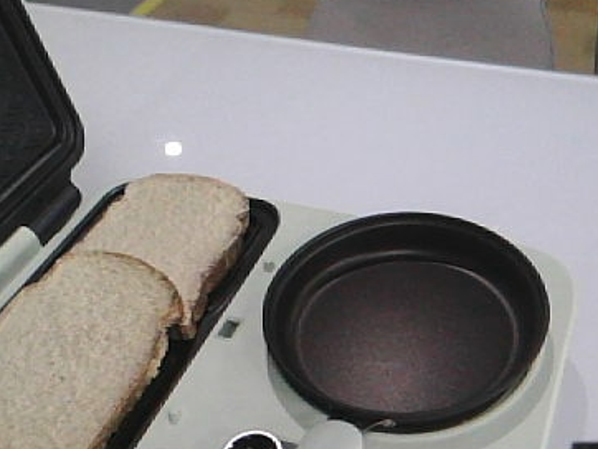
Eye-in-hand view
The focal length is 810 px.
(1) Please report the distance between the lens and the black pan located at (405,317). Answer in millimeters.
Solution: The black pan located at (405,317) has a depth from the camera of 490 mm.
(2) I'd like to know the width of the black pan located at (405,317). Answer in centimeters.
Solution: Side to side, the width of the black pan located at (405,317) is about 16.0 cm.
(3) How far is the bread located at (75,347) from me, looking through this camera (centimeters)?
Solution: Looking through the camera, the bread located at (75,347) is about 45.6 cm away.
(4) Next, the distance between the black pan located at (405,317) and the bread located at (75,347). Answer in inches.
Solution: Going straight from the black pan located at (405,317) to the bread located at (75,347) covers 7.5 in.
